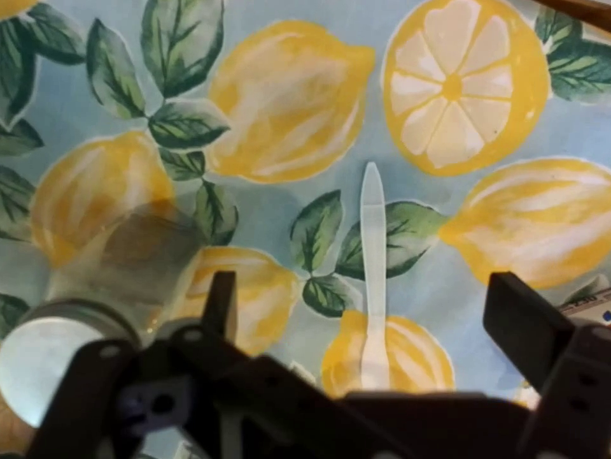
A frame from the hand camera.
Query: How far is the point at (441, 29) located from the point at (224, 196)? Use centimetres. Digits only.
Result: 12.3
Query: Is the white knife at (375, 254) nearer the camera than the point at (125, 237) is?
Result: no
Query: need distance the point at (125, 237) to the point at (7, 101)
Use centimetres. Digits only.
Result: 9.1
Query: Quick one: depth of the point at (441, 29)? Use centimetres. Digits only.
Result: 20.8
